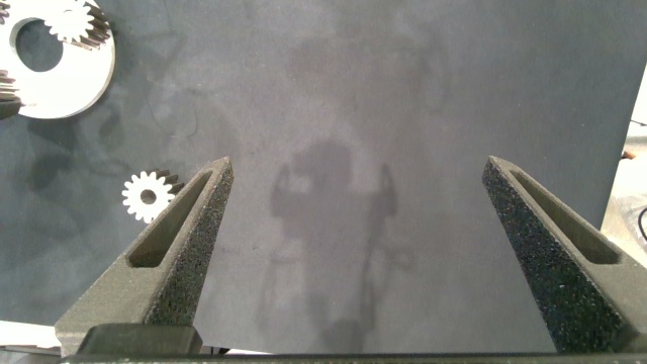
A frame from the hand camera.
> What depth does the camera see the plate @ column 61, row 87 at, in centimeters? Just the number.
31.9
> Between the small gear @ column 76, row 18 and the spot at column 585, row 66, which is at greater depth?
spot at column 585, row 66
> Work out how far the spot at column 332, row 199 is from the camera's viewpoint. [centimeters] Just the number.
35.2
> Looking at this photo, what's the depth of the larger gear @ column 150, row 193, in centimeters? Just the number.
32.3
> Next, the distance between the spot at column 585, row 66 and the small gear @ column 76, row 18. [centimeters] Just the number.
49.8
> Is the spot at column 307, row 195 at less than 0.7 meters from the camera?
yes
